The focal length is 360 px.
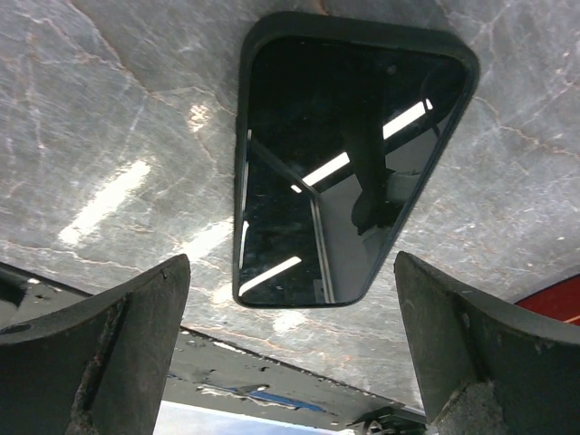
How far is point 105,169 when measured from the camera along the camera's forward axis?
0.442 feet

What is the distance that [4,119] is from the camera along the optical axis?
116mm

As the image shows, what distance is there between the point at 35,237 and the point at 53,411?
118 millimetres

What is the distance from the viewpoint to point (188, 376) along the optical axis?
29.0 cm

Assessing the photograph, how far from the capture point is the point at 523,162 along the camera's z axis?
0.513 feet

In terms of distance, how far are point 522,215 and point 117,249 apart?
0.675 feet

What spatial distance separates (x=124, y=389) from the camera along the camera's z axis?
9.4 cm

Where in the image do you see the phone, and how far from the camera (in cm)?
(349, 154), 13.4 cm

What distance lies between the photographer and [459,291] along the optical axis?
100 millimetres

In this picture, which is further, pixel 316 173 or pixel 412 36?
pixel 316 173

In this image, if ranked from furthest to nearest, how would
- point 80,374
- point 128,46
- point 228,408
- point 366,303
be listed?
1. point 228,408
2. point 366,303
3. point 128,46
4. point 80,374

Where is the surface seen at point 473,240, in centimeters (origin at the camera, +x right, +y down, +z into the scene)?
(9.9, 1.2, 19.6)

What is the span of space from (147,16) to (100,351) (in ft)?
0.293

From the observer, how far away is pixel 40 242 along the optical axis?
16.0 centimetres

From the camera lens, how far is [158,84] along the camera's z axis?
11.3 centimetres

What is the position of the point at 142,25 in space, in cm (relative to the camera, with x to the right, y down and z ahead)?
(-4.3, -5.5, 10.0)

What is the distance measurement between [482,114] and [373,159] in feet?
0.148

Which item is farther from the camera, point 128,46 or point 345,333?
point 345,333
